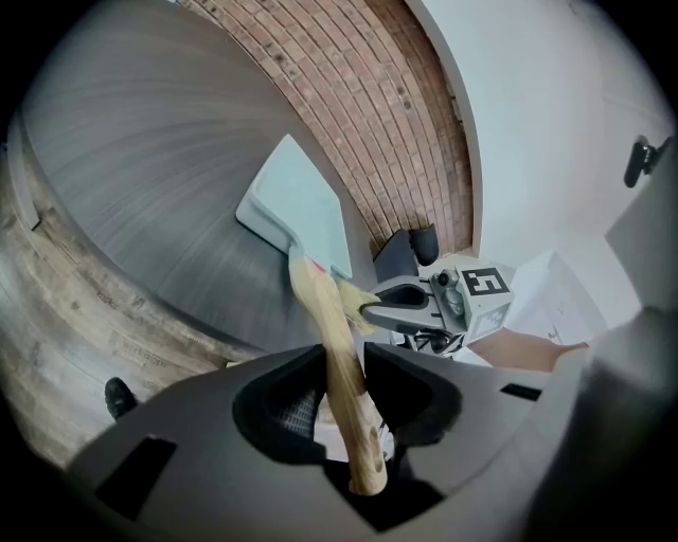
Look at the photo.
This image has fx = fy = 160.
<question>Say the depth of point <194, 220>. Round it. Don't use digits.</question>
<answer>Nine centimetres</answer>
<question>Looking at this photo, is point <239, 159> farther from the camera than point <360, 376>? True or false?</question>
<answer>True</answer>
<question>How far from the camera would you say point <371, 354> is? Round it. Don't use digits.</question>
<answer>Nine centimetres</answer>
